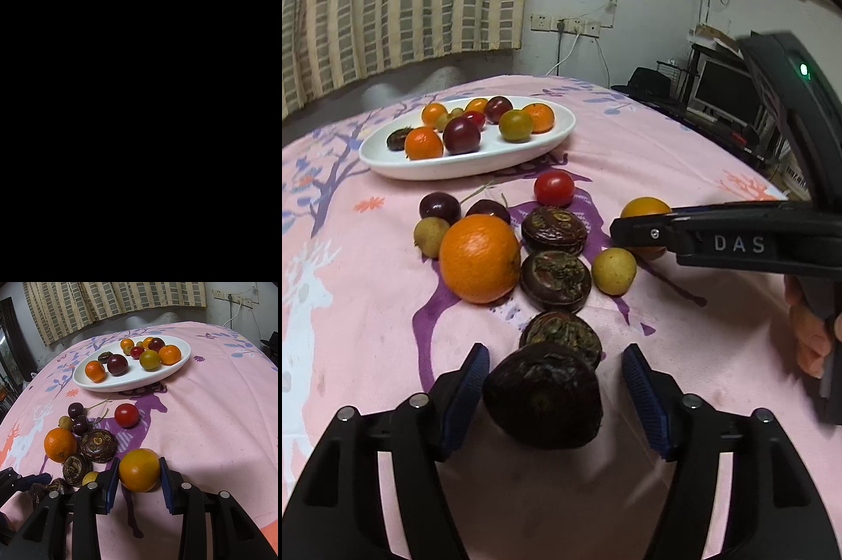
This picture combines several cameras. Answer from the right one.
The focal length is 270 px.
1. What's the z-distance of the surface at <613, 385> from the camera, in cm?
12cm
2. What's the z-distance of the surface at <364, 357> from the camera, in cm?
11cm
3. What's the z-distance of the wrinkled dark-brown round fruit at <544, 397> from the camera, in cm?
8cm
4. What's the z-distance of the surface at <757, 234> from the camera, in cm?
7cm
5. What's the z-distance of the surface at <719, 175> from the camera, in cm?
28cm
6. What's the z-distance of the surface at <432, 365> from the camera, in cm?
11cm
